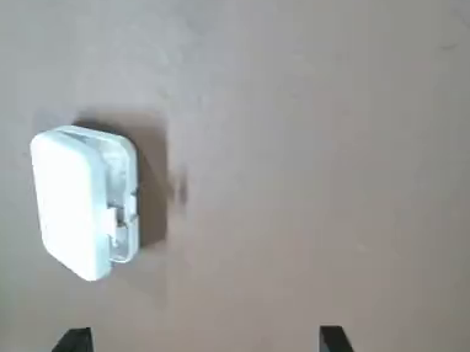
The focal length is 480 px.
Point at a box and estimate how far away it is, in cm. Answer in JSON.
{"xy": [84, 200], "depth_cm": 34.6}
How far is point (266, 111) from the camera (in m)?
0.318
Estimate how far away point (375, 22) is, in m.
0.272
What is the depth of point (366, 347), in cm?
35.8
